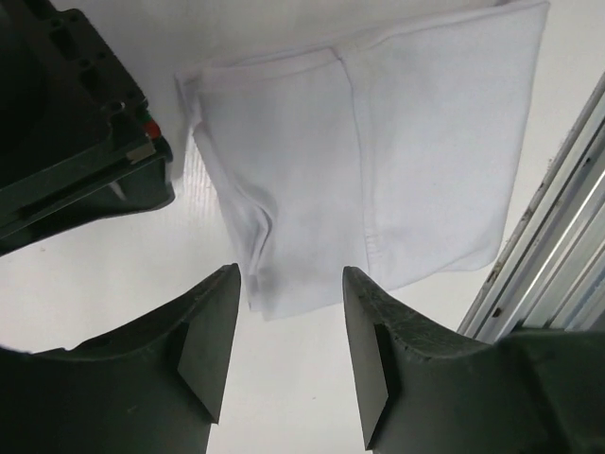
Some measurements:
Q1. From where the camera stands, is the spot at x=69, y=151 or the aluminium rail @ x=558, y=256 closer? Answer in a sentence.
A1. The closer one is the spot at x=69, y=151.

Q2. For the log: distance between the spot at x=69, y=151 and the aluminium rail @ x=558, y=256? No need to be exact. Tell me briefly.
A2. Around 0.34 m.

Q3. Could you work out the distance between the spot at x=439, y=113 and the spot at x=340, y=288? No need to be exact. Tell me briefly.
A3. Looks like 0.13 m.

